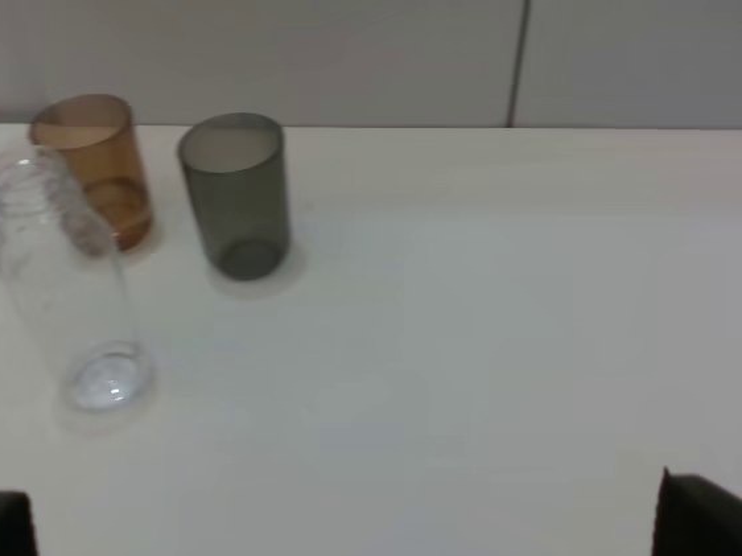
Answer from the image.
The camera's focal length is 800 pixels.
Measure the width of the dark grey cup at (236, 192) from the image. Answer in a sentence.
To fit around the dark grey cup at (236, 192), the fingers should spread 0.063m.
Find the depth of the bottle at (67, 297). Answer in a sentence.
Relative to the camera, the bottle at (67, 297) sits at a depth of 0.415m.
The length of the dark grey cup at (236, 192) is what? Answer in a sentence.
The longest side of the dark grey cup at (236, 192) is approximately 0.112m.
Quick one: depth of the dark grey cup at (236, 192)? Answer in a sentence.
The distance from the camera to the dark grey cup at (236, 192) comes out to 0.497m.
